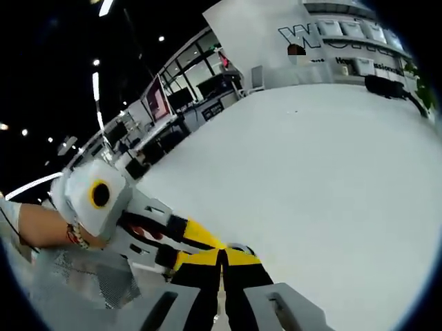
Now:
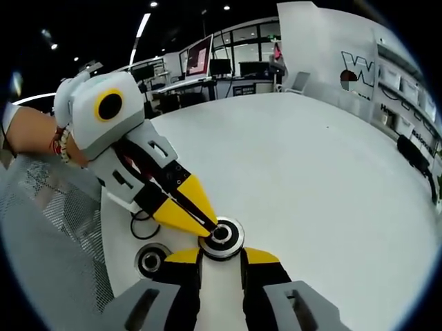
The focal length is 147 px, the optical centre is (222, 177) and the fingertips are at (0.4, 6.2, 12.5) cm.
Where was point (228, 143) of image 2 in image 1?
[213, 173]
